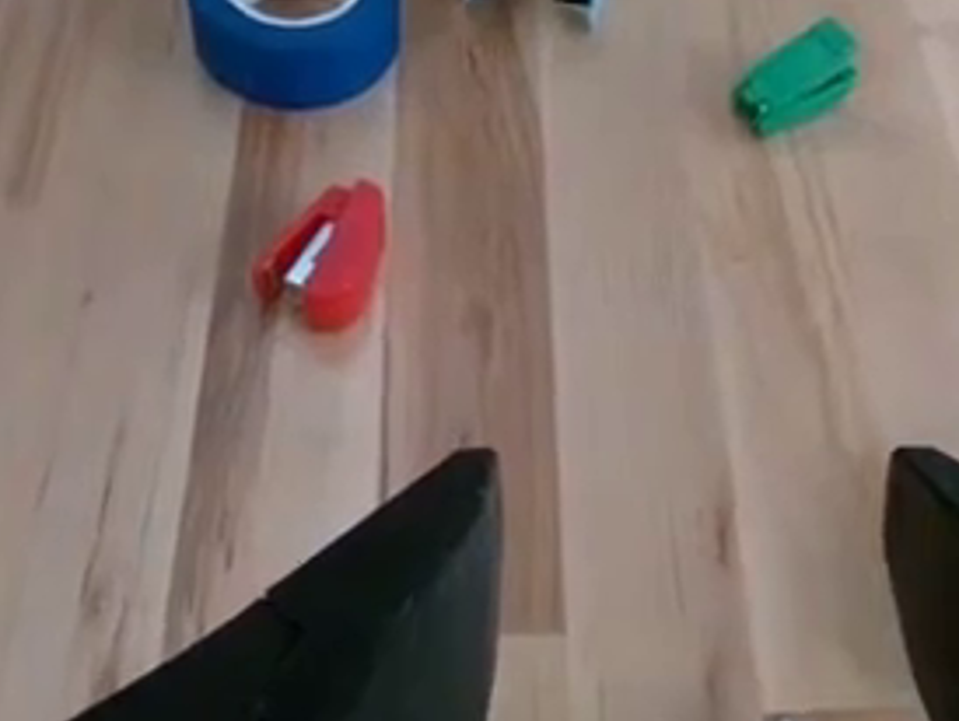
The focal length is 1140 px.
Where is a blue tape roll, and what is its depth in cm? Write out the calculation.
Location: (295, 64)
Edge pixels: (190, 7), (400, 7)
Size in pixels = 400 - 190 = 210 px
Physical size: about 5.9 cm
Depth = focal length * physical size / size in pixels = 1140 * 5.9 / 210 = 32.0 cm
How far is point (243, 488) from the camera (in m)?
0.266
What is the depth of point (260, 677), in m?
0.064
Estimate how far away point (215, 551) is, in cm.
25.6
